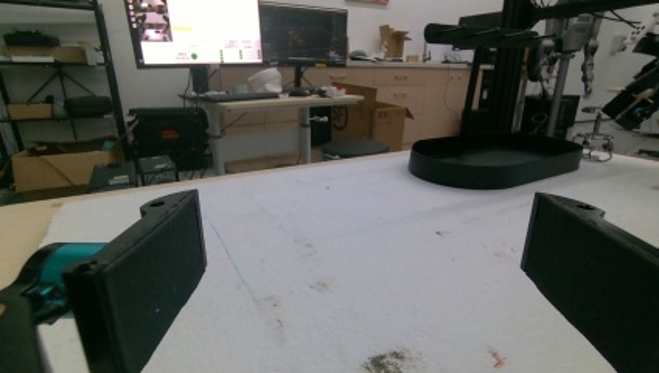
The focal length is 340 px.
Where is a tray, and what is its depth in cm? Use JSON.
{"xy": [488, 167], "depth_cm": 41.1}
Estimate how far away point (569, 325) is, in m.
0.199
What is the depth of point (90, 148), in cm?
219.9
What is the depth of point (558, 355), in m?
0.177
